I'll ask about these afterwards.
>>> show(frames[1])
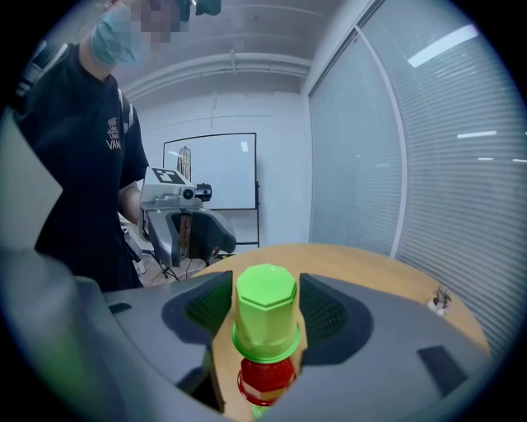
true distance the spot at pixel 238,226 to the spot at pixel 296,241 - 31.8 inches
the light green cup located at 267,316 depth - 3.2 inches
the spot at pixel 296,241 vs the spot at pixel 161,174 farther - The spot at pixel 296,241
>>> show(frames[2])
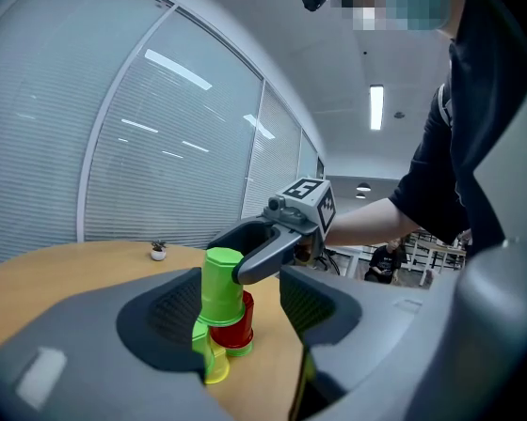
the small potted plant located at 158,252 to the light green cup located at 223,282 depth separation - 12.8 inches
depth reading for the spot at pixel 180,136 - 27.2 inches
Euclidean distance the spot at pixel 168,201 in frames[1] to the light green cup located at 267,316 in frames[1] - 7.8 inches
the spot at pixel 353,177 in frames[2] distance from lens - 145.1 inches
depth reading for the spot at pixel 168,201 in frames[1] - 6.4 inches
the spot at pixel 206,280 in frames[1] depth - 3.3 inches
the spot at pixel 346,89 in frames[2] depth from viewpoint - 82.1 inches
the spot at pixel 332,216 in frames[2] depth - 8.7 inches
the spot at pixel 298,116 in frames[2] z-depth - 81.7 inches
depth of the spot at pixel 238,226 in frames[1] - 62.6 inches
